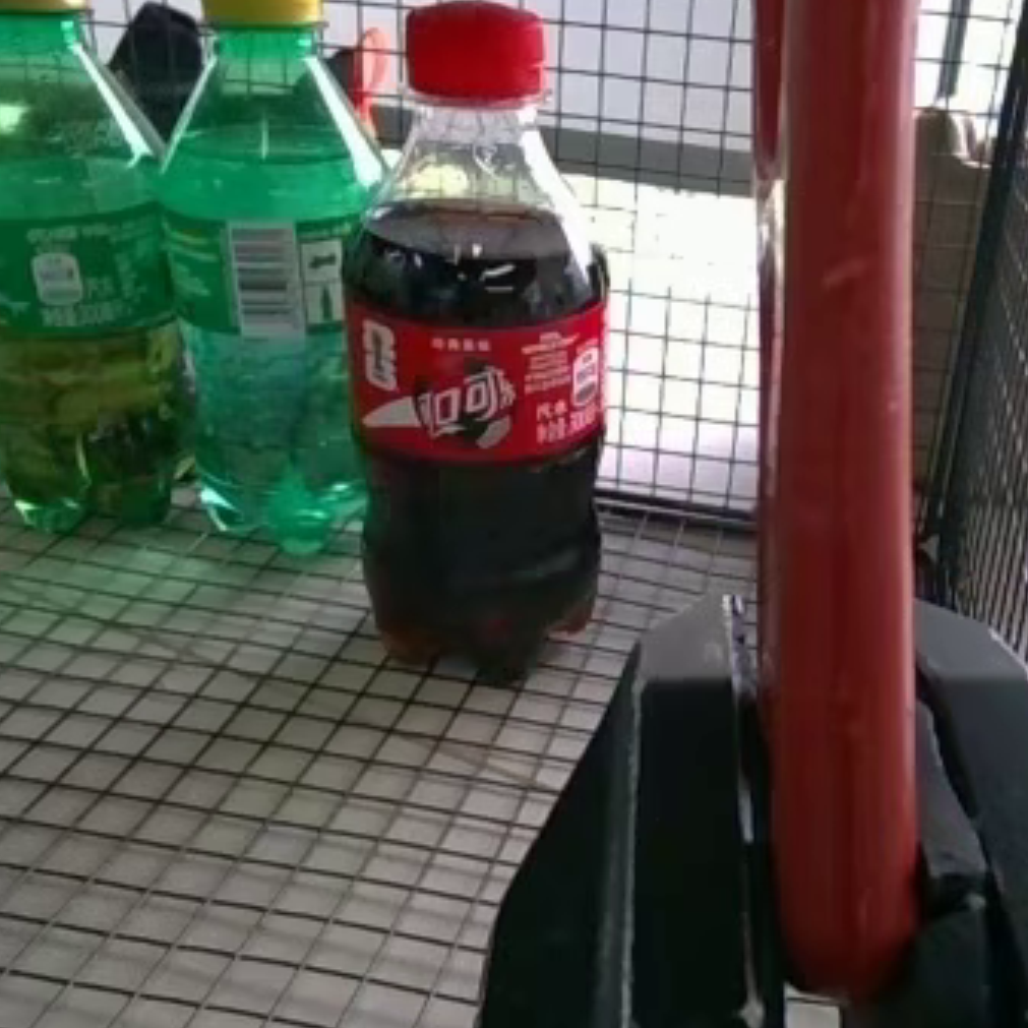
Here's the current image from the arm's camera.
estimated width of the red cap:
2.0 centimeters
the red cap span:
2.9 centimeters
